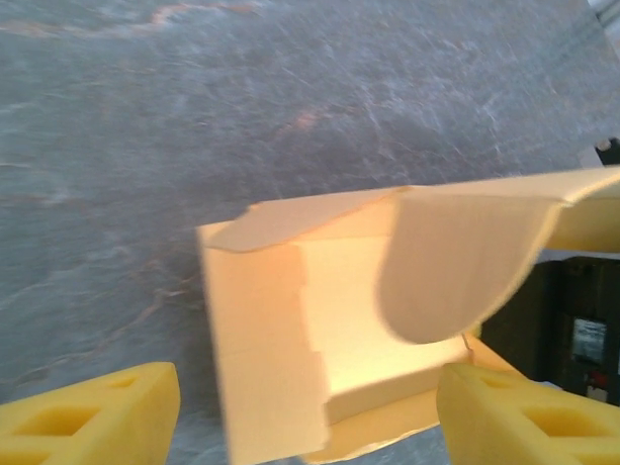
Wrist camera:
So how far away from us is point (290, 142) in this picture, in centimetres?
26.2 centimetres
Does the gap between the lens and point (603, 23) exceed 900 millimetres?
no
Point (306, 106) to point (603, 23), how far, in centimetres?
62.1 centimetres
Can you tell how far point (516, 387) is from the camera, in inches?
3.0 inches
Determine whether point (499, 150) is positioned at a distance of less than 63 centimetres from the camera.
yes
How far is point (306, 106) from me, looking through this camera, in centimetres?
28.0 centimetres
